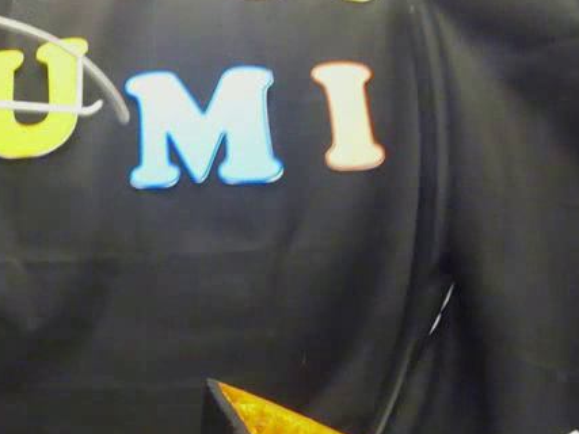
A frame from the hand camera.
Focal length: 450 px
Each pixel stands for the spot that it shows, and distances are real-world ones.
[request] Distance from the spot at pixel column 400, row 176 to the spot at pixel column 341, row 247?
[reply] approx. 10.2 inches
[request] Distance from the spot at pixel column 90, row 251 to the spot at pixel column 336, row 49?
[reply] approx. 33.0 inches
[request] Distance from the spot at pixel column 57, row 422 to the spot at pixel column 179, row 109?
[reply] approx. 34.9 inches
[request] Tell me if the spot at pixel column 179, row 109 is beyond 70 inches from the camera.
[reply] no
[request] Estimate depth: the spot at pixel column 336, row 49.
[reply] approx. 42.0 inches
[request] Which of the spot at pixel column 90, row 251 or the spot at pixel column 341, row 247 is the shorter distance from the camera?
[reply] the spot at pixel column 90, row 251
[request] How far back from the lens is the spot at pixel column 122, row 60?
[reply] approx. 35.3 inches
